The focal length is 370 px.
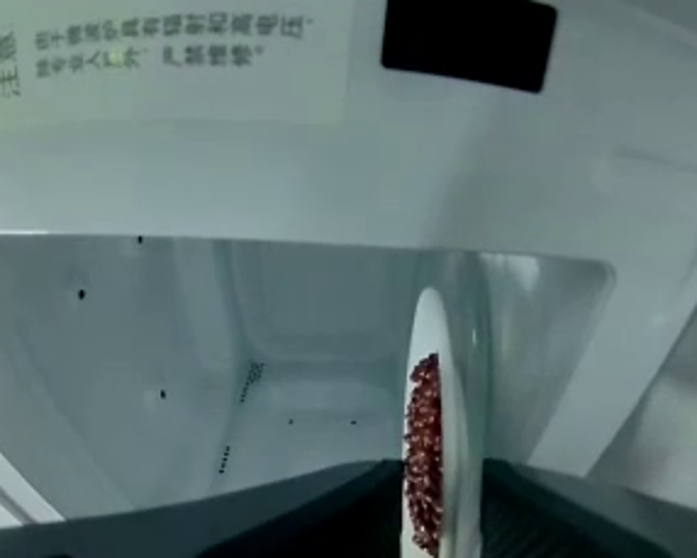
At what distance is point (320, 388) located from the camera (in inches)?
15.70

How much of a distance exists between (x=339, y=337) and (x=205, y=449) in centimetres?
16.7

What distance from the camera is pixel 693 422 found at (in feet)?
0.22

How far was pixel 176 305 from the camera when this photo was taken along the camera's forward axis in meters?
0.28

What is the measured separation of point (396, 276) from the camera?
338 mm

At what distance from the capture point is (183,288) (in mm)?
286

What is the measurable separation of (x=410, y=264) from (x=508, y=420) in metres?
0.23

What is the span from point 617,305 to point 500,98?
0.05 metres

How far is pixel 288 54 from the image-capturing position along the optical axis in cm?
4.7

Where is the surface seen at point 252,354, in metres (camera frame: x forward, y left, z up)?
(0.406, 0.106, -0.081)

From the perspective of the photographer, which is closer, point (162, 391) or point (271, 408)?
point (162, 391)

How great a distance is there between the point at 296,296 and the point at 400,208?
315mm

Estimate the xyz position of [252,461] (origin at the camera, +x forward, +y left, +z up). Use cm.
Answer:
(32.8, 9.4, -16.7)

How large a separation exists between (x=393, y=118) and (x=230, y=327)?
34.2 cm

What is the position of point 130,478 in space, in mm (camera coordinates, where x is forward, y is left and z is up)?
(205, 139, -118)

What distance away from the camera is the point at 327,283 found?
1.162ft

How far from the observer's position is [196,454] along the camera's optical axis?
29.1 centimetres

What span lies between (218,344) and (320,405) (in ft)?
0.41

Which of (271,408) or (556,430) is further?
(271,408)

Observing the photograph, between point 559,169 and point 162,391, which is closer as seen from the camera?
point 559,169

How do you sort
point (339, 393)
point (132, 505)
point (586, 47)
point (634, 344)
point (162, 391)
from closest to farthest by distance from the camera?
point (586, 47), point (634, 344), point (132, 505), point (162, 391), point (339, 393)

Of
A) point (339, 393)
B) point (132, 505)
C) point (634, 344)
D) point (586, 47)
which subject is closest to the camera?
point (586, 47)

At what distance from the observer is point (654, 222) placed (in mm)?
51
